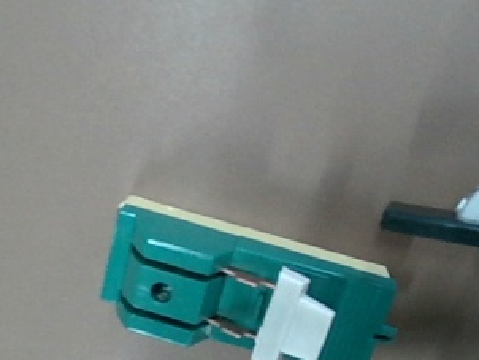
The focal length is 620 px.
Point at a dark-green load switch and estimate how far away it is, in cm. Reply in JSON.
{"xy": [192, 278], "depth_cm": 23.2}
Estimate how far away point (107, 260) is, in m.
0.283
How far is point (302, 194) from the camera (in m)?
0.261
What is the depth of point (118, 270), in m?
0.256
